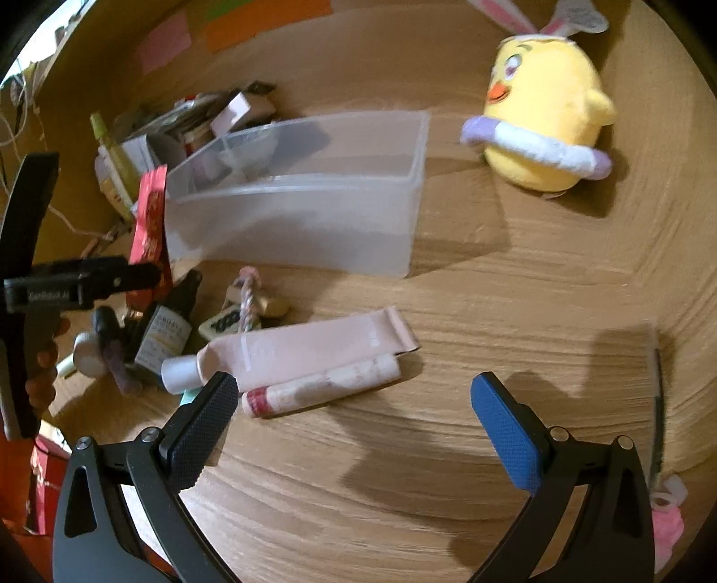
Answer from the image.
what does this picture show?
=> a wide-angle view of a wooden surface with a clear plastic bin, a yellow plush toy with bunny ears, and a bunch of tubes, bottles and other small items, with black gripper jaws in front.
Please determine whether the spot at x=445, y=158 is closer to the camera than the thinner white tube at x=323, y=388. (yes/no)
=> No.
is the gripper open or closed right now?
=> the gripper is open.
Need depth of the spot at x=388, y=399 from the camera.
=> About 13.5 cm.
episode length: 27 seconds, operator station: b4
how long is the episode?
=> 27 seconds
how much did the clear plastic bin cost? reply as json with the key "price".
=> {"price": "can't tell from the photo"}
